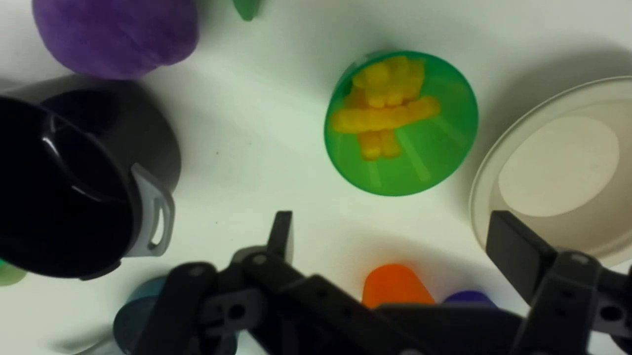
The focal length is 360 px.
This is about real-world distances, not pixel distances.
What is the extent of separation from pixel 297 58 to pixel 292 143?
0.062 m

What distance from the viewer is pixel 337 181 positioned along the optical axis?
0.289 meters

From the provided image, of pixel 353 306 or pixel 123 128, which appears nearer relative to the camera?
pixel 353 306

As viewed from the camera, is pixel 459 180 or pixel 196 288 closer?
pixel 196 288

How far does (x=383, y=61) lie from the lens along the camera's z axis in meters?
0.185

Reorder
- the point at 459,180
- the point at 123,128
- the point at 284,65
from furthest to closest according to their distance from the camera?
1. the point at 459,180
2. the point at 284,65
3. the point at 123,128

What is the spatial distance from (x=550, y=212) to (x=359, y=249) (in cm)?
16.1

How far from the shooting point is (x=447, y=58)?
0.792ft

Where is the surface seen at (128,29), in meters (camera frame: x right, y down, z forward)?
(-0.094, -0.074, 0.181)

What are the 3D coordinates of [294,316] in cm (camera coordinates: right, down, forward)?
(-0.6, 3.5, 9.2)

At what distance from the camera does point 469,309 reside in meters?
0.095

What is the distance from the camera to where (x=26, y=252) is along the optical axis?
0.225m

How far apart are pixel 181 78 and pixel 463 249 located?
0.268 m

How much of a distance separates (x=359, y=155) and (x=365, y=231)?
0.121 meters

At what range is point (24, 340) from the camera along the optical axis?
0.385 meters

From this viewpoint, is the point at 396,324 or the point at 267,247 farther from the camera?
the point at 267,247

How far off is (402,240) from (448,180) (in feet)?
0.221

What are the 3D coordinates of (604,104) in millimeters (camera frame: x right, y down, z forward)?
(189, -49, 239)

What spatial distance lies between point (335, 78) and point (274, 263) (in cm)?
16.7

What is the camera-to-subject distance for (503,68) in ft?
0.801

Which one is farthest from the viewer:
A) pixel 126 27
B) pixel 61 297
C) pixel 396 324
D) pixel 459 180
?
pixel 61 297

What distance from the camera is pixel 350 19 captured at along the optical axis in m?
0.230

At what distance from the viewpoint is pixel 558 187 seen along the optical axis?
0.946 ft
